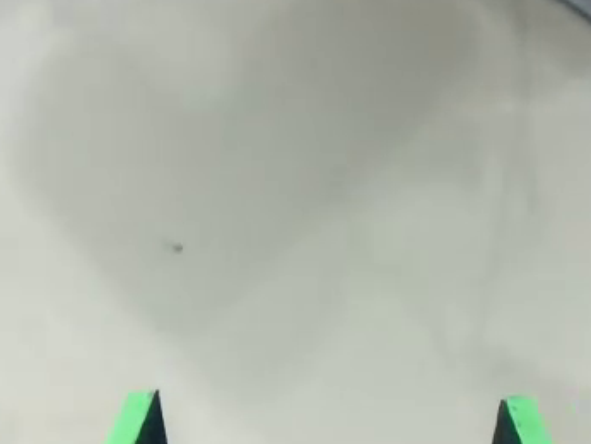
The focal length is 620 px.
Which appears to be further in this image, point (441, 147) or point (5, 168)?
point (5, 168)

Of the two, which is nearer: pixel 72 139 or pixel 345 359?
pixel 345 359

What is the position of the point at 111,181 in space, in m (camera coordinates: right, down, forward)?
(-0.110, -0.024, 0.357)

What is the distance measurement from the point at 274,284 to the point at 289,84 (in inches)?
4.51

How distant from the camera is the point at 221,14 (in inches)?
14.33

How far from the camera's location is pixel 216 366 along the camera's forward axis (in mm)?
325

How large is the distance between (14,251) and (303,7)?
235 mm

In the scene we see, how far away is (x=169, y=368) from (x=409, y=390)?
131 millimetres

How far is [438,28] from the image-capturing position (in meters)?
0.34

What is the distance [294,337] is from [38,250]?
0.17m

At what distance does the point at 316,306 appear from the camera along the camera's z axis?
1.052ft

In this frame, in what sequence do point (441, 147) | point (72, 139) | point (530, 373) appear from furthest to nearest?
point (72, 139) → point (441, 147) → point (530, 373)

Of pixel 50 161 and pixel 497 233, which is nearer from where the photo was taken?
pixel 497 233

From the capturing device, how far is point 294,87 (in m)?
0.35

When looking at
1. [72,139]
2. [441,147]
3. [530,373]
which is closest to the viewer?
[530,373]

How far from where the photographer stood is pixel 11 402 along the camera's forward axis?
344 mm

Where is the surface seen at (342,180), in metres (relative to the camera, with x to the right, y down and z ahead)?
(0.025, -0.023, 0.331)

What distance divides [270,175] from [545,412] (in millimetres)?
196

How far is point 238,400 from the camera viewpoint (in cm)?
31.9

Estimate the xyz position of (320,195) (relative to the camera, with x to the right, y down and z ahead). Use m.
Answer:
(0.013, -0.014, 0.331)

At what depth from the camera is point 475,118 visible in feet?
1.06

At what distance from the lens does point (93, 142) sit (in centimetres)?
36.4

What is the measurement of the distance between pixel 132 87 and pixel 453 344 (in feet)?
0.79
